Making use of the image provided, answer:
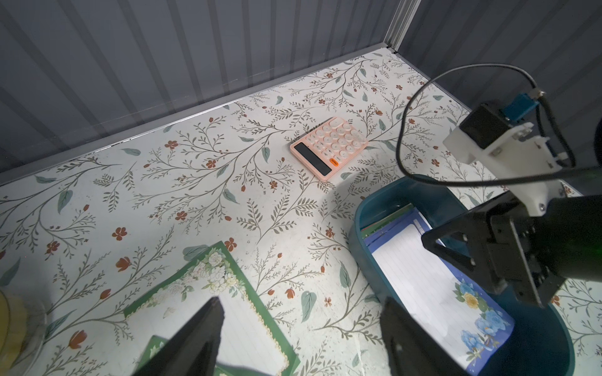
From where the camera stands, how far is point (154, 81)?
34.8 cm

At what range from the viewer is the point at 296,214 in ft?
1.051

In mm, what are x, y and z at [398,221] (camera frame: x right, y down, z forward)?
(150, 50, 324)

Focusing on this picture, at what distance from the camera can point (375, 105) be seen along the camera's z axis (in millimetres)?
471

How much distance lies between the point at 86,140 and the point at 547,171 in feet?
1.879

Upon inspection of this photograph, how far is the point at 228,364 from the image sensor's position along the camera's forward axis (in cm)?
22.6

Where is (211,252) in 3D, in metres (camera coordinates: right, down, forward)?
(-0.117, 0.080, 0.277)

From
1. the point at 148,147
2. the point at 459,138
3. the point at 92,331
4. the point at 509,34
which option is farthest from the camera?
the point at 509,34

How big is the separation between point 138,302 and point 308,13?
1.771ft

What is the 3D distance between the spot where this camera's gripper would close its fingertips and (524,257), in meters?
0.179

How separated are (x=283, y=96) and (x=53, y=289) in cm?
42.8

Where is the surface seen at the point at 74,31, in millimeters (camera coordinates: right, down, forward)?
(-277, -179, 258)

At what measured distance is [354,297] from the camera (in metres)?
0.275

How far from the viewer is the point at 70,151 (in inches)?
12.93

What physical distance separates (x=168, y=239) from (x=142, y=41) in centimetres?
26.8

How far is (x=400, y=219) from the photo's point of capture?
327 mm

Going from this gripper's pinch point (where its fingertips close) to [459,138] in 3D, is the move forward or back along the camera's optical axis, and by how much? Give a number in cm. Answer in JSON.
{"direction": "forward", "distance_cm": 9.4}

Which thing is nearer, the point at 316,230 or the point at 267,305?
the point at 267,305

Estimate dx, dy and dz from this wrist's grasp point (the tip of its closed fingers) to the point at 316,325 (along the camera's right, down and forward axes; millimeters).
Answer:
(19, 105, 159)

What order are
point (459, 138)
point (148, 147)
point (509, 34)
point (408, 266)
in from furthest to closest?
point (509, 34), point (148, 147), point (408, 266), point (459, 138)

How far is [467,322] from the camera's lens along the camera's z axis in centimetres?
27.0

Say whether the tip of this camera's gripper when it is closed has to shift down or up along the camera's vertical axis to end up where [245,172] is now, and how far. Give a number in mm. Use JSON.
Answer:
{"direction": "up", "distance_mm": 74}

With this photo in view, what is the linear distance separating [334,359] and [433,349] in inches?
8.78

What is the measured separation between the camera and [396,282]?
279 millimetres

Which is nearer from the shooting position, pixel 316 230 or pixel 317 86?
pixel 316 230

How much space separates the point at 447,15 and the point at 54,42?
0.762m

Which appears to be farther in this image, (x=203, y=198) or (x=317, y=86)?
(x=317, y=86)
